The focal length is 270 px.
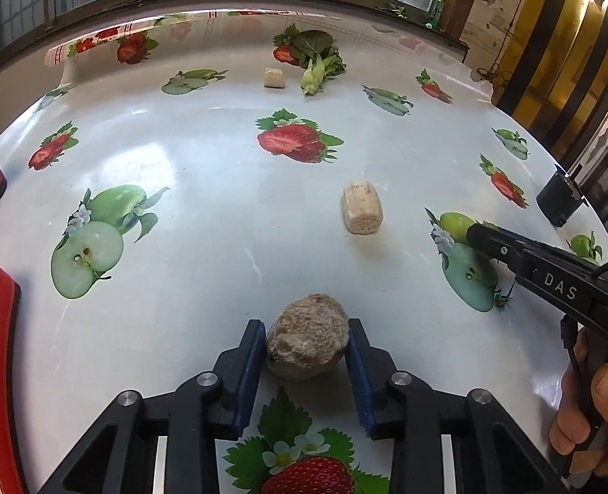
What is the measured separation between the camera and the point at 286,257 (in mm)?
155

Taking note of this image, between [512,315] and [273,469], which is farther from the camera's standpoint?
[512,315]

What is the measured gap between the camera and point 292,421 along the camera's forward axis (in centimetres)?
10.5

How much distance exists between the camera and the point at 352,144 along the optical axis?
0.237m

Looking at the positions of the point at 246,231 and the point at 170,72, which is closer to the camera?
the point at 246,231

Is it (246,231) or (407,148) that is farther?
(407,148)

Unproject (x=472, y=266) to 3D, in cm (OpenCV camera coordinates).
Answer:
(12.7, 1.3, 17.8)

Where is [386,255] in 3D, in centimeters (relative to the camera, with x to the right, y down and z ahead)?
(5.2, 0.5, 16.8)

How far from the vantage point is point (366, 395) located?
0.070 meters

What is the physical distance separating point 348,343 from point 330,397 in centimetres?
3.4

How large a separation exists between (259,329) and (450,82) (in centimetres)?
58.8

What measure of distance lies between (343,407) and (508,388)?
0.388 ft

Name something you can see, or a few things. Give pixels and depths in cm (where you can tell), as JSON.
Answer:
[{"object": "pale cylindrical block", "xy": [362, 207], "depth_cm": 15.7}, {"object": "tabletop", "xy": [210, 152], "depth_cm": 20.1}, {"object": "red-rimmed tray", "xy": [2, 365]}, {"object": "smaller block", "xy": [274, 77], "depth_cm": 27.9}, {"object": "leafy green vegetable", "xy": [319, 65], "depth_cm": 29.3}]

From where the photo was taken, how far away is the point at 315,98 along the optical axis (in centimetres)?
28.7

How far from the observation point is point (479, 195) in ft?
0.774

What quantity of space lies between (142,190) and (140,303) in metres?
0.088

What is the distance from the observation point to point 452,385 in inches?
4.88

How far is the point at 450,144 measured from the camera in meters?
0.288
